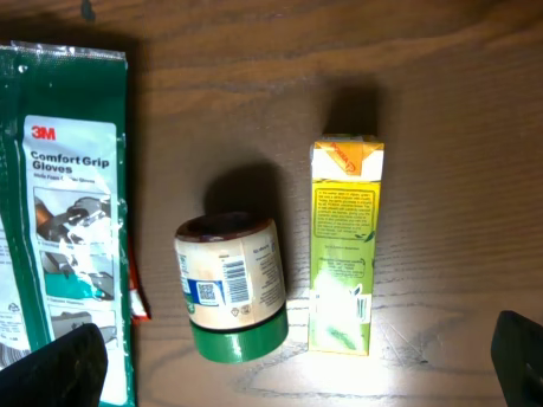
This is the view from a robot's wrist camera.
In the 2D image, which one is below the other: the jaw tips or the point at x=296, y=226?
The jaw tips
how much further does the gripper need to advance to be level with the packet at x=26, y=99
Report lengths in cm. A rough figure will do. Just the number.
18
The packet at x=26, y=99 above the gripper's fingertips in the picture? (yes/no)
Yes
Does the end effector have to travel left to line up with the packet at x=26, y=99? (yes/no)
Yes
